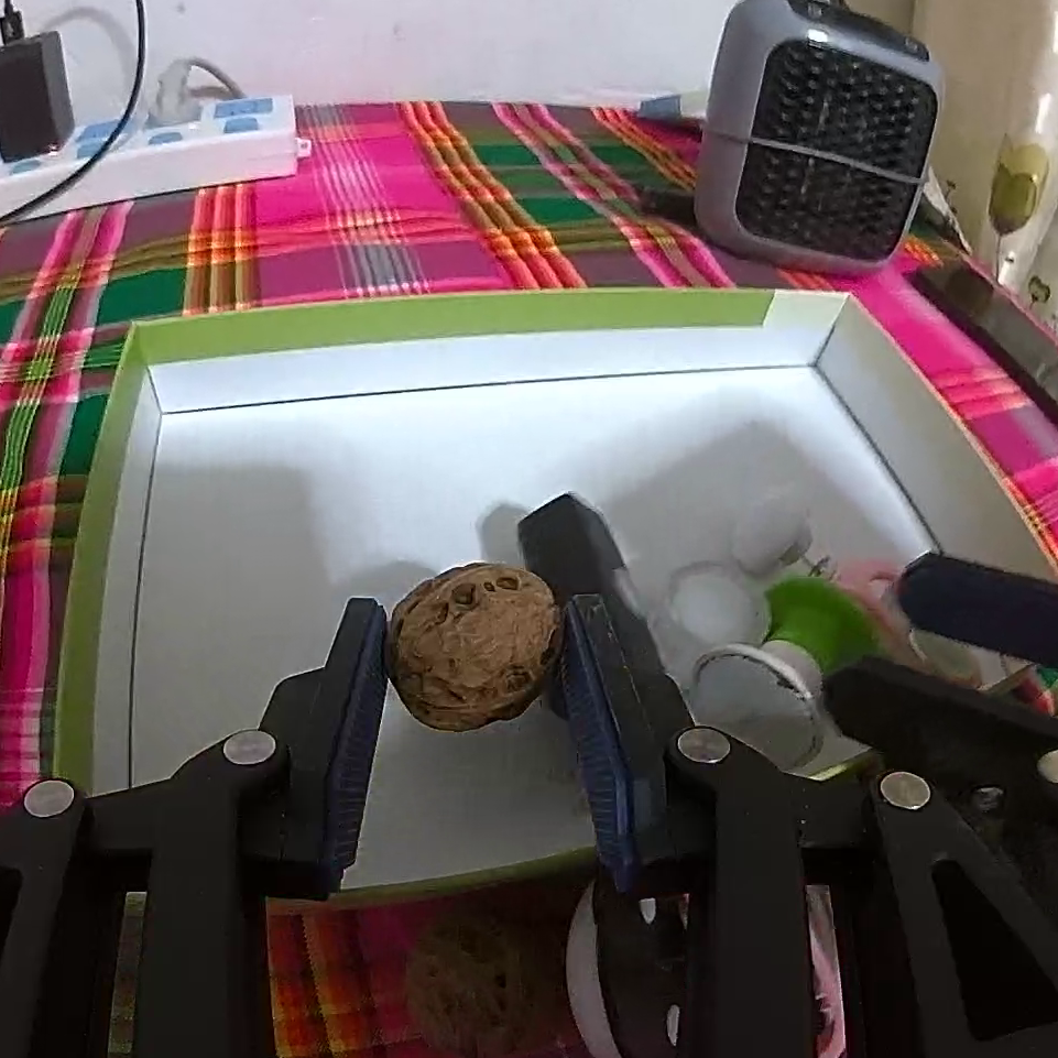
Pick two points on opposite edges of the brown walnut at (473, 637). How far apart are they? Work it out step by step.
True size ≈ 2.8 cm
Edge pixels: (456, 567), (496, 724)
Apparent size = √((496 − 456)² + (724 − 567)²) = 162 px
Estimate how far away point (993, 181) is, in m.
0.358
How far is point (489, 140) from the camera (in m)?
0.391
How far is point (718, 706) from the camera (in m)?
0.125
